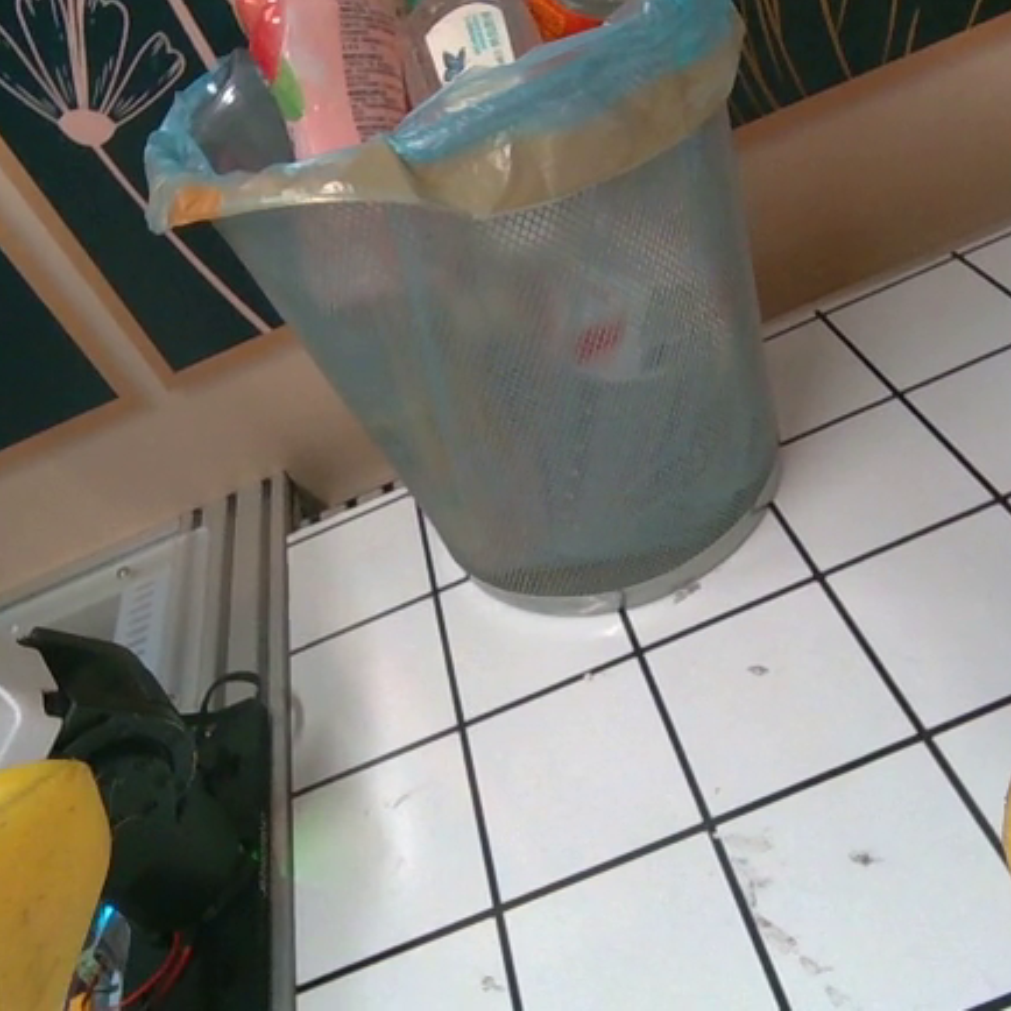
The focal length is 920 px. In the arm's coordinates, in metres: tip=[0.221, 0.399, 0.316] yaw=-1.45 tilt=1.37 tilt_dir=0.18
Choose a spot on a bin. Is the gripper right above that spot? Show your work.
Bin: at (576, 383)
Going straight down, the gripper lands: below the picture
Error right in the picture ≈ -0.024 m
Error up in the picture ≈ 0.279 m
Picture right, in the arm's axes = (cos(yaw), sin(yaw)) = (cos(-1.45), sin(-1.45)) = (0.121, -0.993)
Picture up, in the arm's axes = (-sin(yaw), cos(yaw)) = (0.993, 0.121)
Move = error right · picture right + error up · picture up = -0.024 · (0.121, -0.993) + 0.279 · (0.993, 0.121) = (0.274, 0.058) m
Goal = tip + move = (0.221, 0.399) + (0.274, 0.058) = (0.495, 0.457) m
Distance to move = √(0.274² + 0.058²) = 0.280 m
Lined up (within 0.02 m)? 0.280 ≥ 0.02, so no
